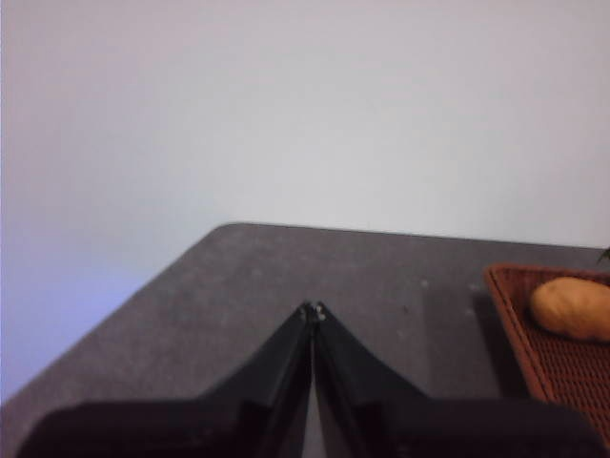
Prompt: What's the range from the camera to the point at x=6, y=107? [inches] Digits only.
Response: 30.9

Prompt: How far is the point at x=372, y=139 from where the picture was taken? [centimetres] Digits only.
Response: 73.7

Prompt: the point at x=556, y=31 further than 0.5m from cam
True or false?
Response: true

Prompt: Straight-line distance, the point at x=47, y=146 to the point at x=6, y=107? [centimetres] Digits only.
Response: 9.7

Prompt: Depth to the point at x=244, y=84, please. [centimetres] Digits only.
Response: 73.7

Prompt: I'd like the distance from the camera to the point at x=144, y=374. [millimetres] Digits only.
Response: 407

